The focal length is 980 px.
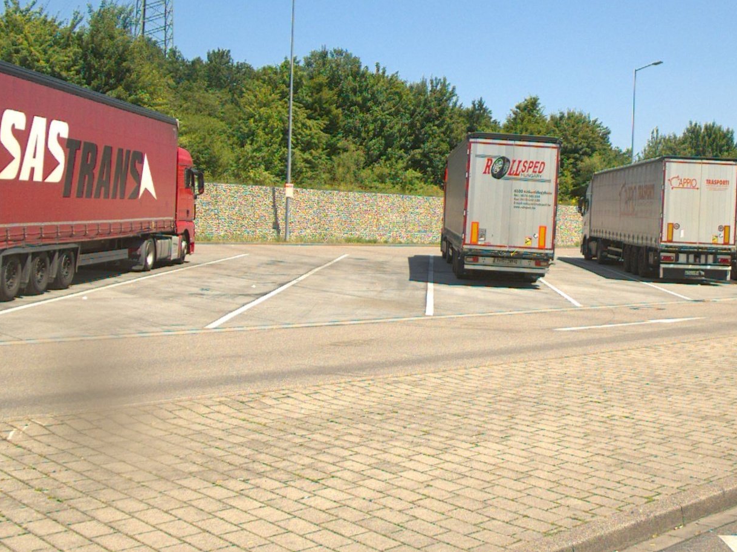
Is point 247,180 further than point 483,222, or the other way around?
point 247,180

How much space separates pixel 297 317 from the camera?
17.7 m

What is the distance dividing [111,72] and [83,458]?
41.9 metres

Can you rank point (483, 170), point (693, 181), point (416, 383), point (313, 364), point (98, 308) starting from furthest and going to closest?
point (693, 181) → point (483, 170) → point (98, 308) → point (313, 364) → point (416, 383)

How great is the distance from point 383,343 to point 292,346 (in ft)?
4.38

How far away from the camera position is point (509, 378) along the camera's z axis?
9.53 meters

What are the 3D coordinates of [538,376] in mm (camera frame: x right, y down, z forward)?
(1688, 954, 9638)

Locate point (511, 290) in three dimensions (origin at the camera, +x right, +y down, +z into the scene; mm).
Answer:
(3832, 370, 26026)

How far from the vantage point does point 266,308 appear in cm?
1905

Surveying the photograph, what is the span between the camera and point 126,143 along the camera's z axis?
2391 centimetres

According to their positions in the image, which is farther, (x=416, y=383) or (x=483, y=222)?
(x=483, y=222)

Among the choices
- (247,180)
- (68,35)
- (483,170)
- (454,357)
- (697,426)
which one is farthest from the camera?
(247,180)

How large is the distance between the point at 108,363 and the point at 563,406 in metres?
5.60

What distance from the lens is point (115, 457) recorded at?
6.09 metres

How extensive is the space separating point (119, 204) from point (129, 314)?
701cm

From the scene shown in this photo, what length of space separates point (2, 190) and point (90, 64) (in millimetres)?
28939

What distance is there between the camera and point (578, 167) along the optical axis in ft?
228

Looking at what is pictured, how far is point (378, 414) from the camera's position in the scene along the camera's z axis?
7559 mm

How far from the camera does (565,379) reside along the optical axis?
31.1ft

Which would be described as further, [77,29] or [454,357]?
[77,29]

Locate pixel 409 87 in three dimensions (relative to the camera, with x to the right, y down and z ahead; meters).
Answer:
(2.57, -11.40, 61.65)

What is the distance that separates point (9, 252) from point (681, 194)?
21.4 meters

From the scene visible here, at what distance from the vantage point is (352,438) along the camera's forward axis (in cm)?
675
